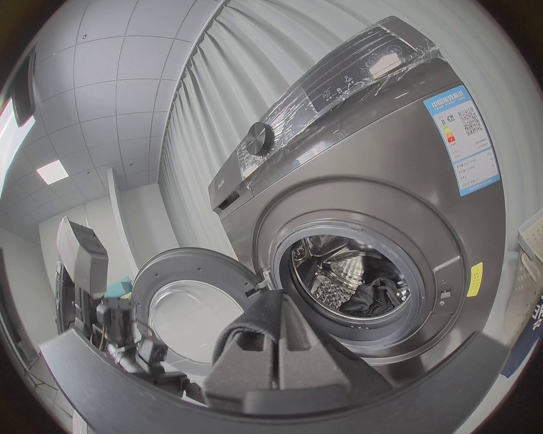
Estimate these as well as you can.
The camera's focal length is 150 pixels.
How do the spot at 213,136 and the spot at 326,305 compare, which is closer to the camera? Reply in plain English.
The closer one is the spot at 326,305.

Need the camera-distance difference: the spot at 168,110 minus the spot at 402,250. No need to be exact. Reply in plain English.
About 156 cm further away.

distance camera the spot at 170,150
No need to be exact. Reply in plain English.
Depth: 208 cm.

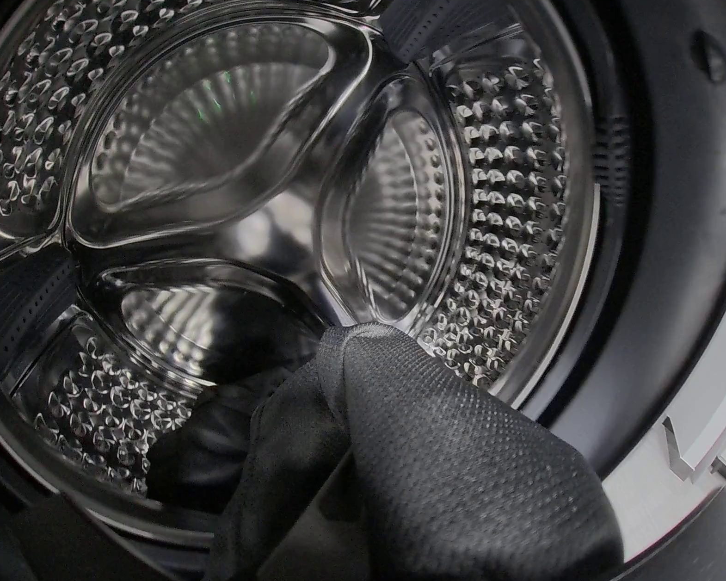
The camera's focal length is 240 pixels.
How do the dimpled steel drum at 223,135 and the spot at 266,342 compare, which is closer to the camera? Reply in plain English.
The closer one is the dimpled steel drum at 223,135.

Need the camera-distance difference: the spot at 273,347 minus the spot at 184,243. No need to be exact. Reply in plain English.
About 12 cm further away.

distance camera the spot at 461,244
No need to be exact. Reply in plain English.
Depth: 33 cm.

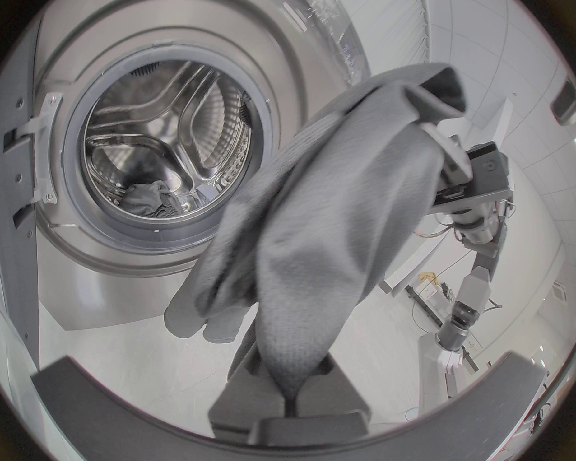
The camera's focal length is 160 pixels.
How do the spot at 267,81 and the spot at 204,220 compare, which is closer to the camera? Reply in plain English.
The closer one is the spot at 267,81.

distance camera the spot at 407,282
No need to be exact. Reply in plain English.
Depth: 149 cm.

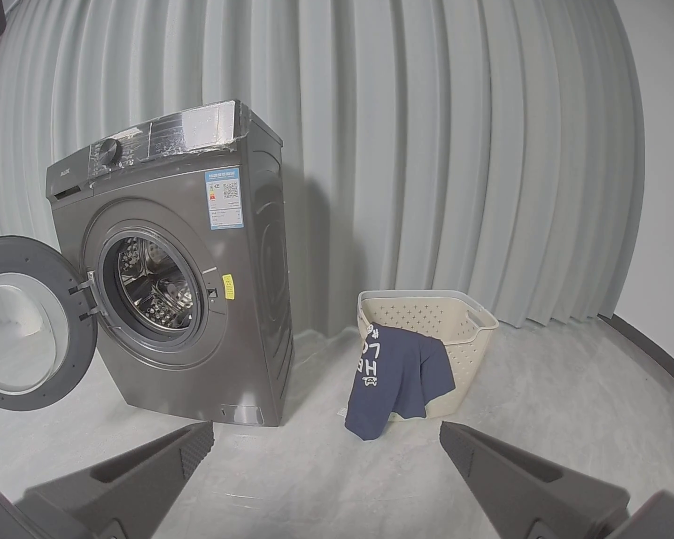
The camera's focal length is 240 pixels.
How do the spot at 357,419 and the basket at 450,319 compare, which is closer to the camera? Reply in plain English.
The closer one is the spot at 357,419.

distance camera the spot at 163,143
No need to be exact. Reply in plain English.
Depth: 38 cm.

